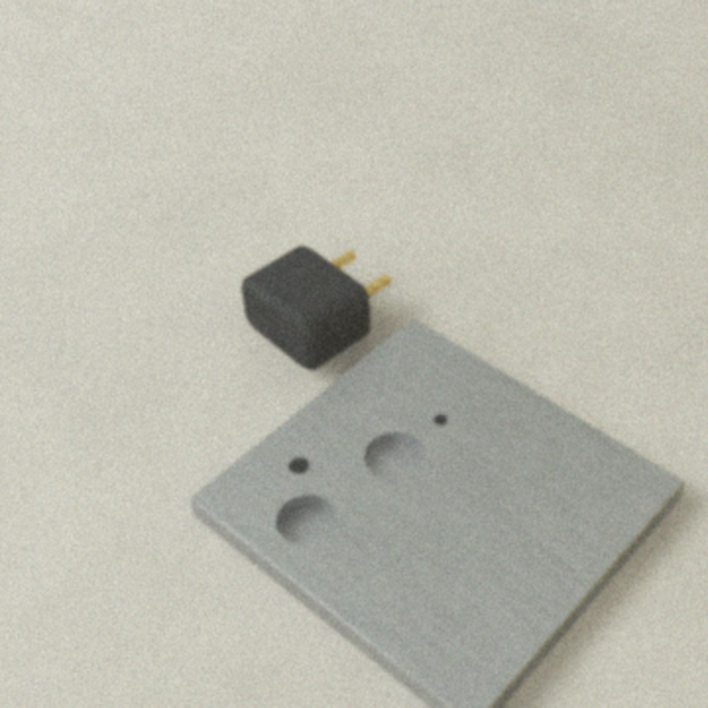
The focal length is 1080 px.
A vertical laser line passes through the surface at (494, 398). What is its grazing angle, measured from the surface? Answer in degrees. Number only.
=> 90
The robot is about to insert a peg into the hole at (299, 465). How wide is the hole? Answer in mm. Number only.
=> 7
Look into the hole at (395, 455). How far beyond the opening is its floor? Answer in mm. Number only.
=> 5
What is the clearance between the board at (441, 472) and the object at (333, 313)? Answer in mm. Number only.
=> 10
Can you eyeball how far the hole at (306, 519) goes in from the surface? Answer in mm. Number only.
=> 6
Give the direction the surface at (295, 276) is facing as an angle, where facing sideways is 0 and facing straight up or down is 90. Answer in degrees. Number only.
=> 90
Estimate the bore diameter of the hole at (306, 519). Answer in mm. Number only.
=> 18
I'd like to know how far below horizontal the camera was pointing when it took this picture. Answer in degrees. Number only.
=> 46
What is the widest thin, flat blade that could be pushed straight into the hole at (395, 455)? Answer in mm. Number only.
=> 20
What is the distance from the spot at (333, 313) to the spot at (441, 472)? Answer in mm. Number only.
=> 69
